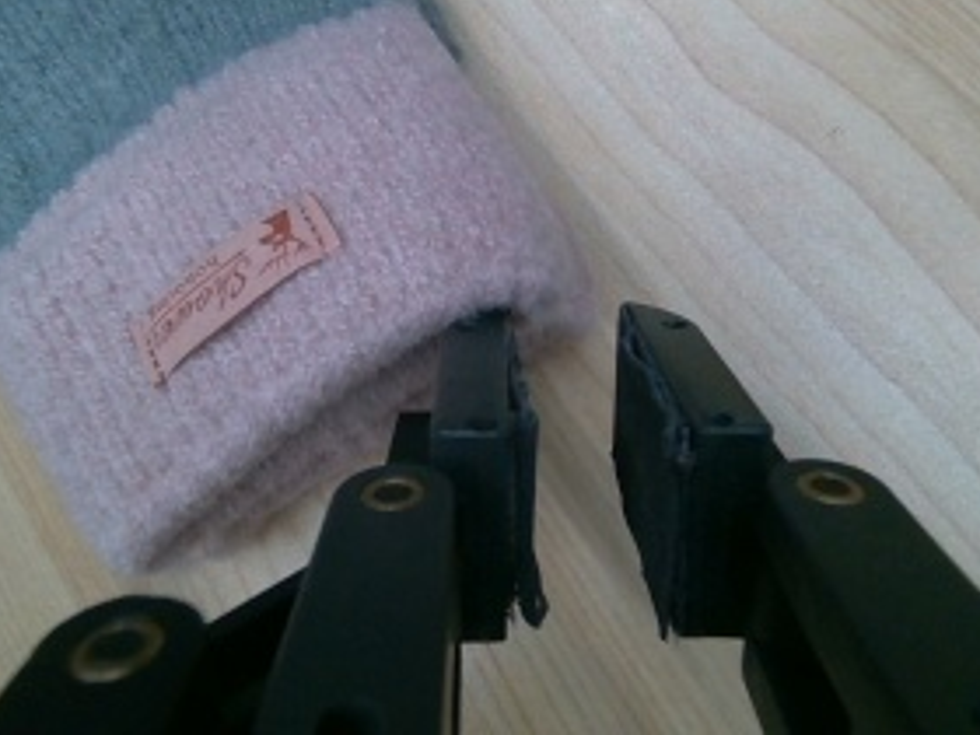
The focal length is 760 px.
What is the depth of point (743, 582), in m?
0.075
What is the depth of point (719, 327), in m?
0.132
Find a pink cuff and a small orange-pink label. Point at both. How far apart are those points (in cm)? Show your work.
Pink cuff: pixel (344, 117), depth ≈ 12.5 cm
Small orange-pink label: pixel (285, 239), depth ≈ 11.8 cm
Gap across the image ≈ 2.2 cm
Depth gap = 12.5 − 11.8 = 0.7 cm
Total distance = √(gap across the image² + depth gap²) = √(2.2² + 0.7²) = 2.3 cm
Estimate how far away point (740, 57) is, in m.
0.141
